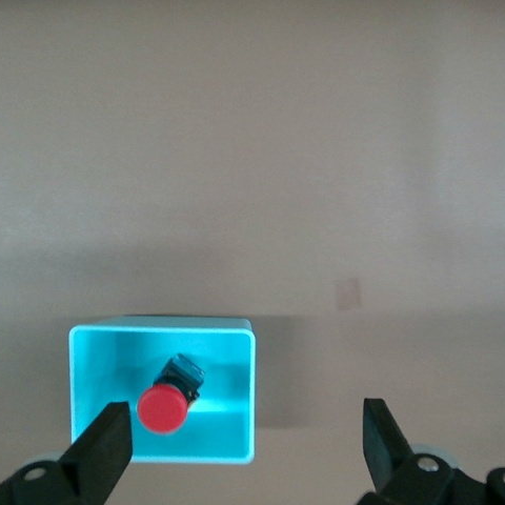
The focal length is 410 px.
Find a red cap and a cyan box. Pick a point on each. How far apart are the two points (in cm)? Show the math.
Red cap: at (162, 404), depth: about 30.6 cm
Cyan box: at (120, 355), depth: about 38.2 cm
Offset across the image: about 6.4 cm
Depth offset = 38.2 - 30.6 = 7.6 cm
Straight-line distance = sqrt(offset across the image^2 + depth offset^2) = sqrt(6.4^2 + 7.6^2) = 9.9 cm
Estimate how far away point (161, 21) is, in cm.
36.1
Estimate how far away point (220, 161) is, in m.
0.37
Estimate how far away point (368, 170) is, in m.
0.37
